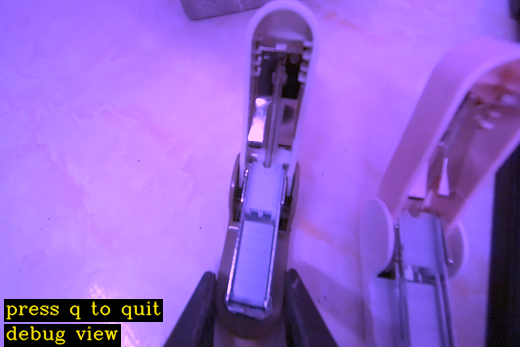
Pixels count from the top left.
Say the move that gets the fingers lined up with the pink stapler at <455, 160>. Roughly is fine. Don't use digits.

Seventy millimetres right, fifty-one millimetres up.

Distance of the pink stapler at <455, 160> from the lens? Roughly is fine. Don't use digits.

Seventy-seven millimetres.

